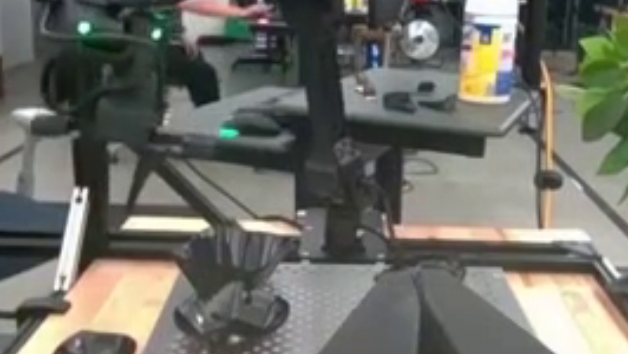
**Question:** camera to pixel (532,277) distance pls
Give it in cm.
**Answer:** The depth is 105.1cm.

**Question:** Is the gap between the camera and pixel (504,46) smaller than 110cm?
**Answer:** no

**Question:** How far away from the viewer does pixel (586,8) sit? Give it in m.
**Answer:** Pixel (586,8) sits about 5.795m away.

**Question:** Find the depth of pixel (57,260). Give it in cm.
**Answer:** It's 111.1cm away.

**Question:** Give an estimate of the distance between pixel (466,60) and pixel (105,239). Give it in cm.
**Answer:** I get 82.4cm.

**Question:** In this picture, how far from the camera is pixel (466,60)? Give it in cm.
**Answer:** 154.9cm from the camera.

